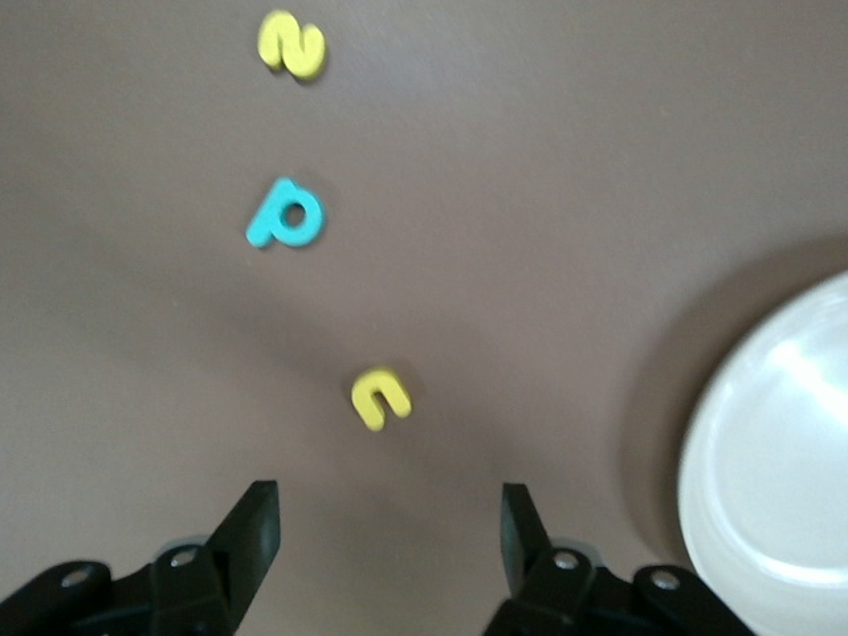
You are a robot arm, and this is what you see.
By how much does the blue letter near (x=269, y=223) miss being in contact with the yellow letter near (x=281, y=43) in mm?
about 39 millimeters

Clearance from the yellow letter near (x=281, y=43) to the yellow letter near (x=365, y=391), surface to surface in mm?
about 125 millimeters

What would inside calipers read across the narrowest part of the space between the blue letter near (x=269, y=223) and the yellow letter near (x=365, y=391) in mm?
about 63 millimeters

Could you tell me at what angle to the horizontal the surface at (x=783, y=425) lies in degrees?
about 2 degrees

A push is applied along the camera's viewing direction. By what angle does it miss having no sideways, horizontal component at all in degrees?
about 12 degrees

